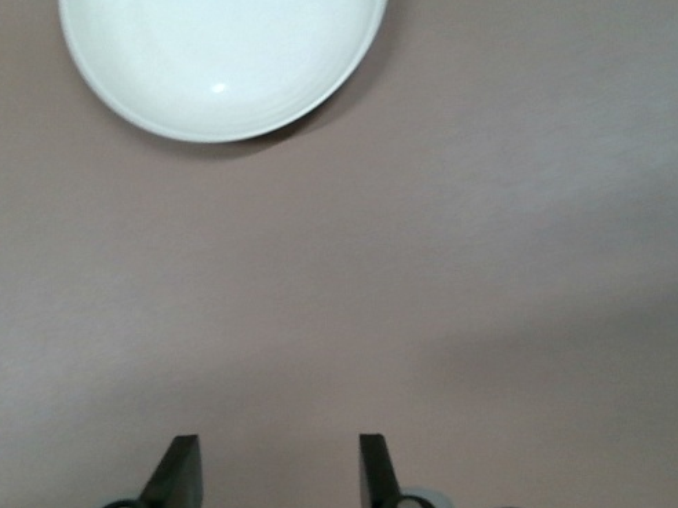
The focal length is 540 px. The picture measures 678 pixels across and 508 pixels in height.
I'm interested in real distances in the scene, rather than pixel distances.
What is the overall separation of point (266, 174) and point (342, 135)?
0.175ft

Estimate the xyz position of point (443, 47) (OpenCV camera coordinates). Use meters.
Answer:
(0.064, -0.128, 0.335)

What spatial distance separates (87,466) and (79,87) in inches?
9.78

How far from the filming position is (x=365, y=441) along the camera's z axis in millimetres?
149

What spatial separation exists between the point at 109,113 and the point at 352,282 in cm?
19.3

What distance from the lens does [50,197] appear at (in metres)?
0.343

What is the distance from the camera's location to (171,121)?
0.325 meters

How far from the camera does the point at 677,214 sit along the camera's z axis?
0.322 m

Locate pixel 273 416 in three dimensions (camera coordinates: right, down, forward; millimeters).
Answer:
(-41, 101, 328)

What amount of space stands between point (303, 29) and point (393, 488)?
0.289 meters

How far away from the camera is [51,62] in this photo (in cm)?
34.7

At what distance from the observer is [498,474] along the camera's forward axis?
1.049ft

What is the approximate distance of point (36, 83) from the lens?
347mm

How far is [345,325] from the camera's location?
1.079 ft

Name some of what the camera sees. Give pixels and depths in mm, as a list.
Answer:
- cream plate (228, 26): 337 mm
